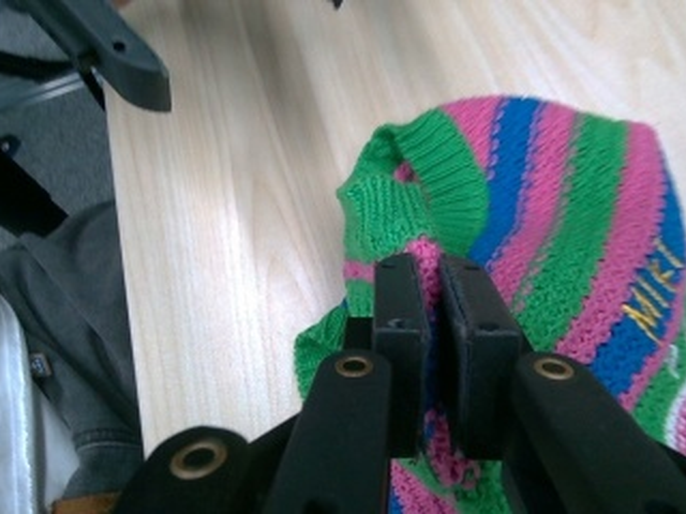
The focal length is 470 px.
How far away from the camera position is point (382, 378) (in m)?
0.067

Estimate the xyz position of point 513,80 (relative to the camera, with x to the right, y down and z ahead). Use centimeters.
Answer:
(7.9, -8.1, 20.8)

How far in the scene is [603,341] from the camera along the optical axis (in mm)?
109

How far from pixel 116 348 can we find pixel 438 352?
0.282 meters

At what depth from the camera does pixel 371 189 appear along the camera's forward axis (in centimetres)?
16.0

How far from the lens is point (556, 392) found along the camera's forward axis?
0.061 m

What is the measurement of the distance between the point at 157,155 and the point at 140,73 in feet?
0.391

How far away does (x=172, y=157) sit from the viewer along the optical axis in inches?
9.33

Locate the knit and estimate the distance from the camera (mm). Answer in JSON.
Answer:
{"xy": [571, 215], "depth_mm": 147}

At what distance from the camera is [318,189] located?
8.37 inches

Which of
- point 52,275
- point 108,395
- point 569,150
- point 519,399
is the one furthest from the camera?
point 52,275

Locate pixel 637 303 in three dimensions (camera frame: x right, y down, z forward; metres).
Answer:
(0.077, 0.012, 0.116)

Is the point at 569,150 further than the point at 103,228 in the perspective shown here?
No

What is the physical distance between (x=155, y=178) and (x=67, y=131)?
105.8 centimetres

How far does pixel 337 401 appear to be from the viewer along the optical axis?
62mm

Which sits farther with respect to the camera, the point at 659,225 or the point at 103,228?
the point at 103,228

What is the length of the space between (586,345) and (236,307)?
140 millimetres

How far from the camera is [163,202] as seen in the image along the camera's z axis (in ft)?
0.751
